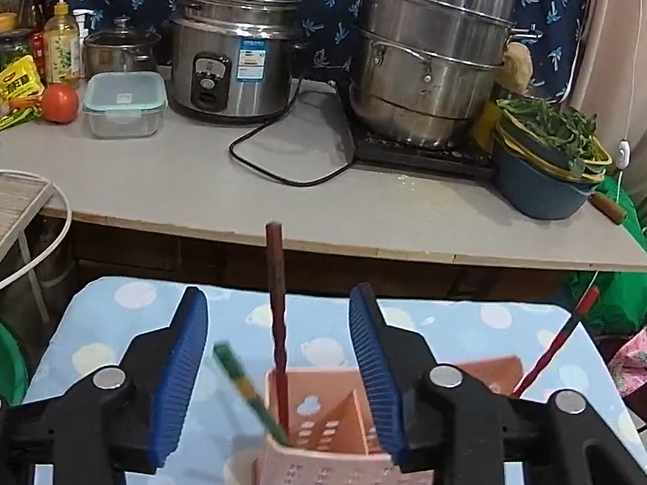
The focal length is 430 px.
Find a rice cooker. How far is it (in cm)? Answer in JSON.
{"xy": [232, 56], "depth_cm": 72.6}
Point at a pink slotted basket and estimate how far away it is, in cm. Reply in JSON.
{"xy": [346, 455], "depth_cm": 19.9}
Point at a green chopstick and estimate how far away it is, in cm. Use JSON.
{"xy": [249, 391], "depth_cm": 18.2}
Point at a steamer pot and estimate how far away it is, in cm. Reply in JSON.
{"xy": [430, 49], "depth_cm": 63.3}
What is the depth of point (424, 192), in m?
0.693
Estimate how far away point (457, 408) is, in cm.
6.5
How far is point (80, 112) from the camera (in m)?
0.782
